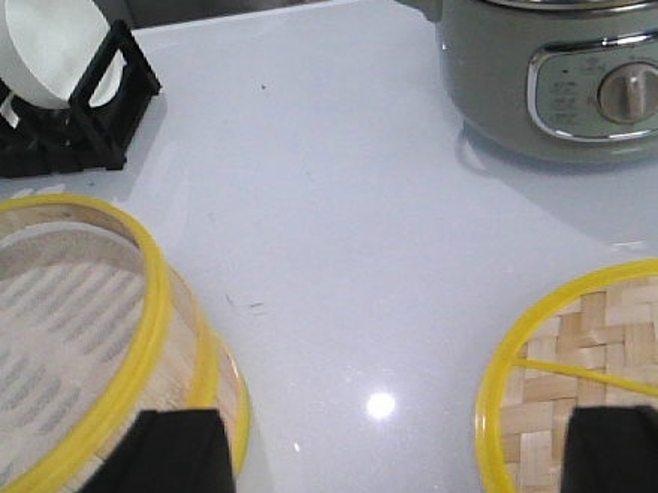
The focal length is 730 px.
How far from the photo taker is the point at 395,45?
70.3cm

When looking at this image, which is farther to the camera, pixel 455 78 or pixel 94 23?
pixel 94 23

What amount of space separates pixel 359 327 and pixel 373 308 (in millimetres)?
17

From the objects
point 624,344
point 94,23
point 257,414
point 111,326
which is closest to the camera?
point 624,344

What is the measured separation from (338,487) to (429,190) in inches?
9.50

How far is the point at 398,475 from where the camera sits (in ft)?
1.37

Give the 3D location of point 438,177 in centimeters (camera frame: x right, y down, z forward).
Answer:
(8.6, -5.4, 57.1)

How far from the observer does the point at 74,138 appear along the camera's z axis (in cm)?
68.8

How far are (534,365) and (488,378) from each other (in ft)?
0.09

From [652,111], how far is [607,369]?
6.80 inches

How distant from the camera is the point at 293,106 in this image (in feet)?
2.24

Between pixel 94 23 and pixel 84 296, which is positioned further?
pixel 94 23

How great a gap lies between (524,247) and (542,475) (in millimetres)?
179

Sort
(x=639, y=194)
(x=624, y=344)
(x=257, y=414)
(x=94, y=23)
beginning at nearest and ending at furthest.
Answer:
(x=624, y=344), (x=257, y=414), (x=639, y=194), (x=94, y=23)

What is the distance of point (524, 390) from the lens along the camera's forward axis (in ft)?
1.33

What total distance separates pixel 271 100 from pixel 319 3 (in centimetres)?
15.7

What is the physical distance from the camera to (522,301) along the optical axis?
47.4cm

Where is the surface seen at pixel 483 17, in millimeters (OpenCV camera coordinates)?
(98, -145, 465)

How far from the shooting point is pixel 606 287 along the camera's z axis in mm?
436

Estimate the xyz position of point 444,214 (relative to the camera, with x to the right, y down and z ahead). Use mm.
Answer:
(86, -24, 543)

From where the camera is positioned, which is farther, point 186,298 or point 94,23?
point 94,23

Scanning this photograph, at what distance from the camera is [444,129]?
1.988ft

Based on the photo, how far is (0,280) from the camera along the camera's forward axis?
0.48 metres
